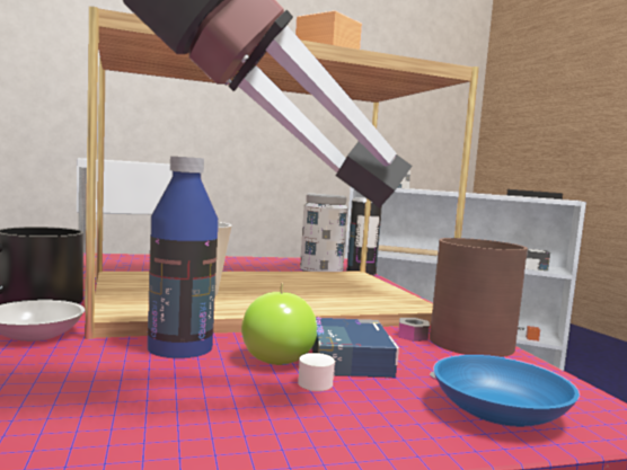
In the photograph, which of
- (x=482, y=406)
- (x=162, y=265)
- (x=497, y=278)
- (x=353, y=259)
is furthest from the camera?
(x=353, y=259)

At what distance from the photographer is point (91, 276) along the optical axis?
504 millimetres

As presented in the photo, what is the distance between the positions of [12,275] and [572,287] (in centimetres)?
186.5

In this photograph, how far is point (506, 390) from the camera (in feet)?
1.430

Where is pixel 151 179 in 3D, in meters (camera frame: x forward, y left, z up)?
(1.935, 0.583, 0.199)

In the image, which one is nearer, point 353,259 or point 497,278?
point 497,278

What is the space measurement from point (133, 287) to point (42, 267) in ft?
0.365

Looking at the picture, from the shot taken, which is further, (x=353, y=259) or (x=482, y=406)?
(x=353, y=259)

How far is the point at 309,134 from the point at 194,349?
0.742 ft

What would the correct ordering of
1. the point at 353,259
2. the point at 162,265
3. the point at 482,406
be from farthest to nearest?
1. the point at 353,259
2. the point at 162,265
3. the point at 482,406

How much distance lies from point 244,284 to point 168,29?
1.476ft

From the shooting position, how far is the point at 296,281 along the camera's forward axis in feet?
2.536

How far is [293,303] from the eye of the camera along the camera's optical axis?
0.464 m

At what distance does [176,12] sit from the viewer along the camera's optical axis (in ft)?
1.014

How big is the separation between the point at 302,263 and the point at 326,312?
0.319m

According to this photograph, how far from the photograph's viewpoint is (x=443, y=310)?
0.554 metres

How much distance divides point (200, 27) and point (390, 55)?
0.310 meters

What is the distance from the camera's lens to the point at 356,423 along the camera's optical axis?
1.225 feet

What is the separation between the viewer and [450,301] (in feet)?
1.791

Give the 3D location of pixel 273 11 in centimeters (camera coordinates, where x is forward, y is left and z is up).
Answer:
(33.1, 2.5, 13.7)

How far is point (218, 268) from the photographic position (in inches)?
25.16

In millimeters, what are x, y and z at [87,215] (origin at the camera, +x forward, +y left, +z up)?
(497, 209, 18)
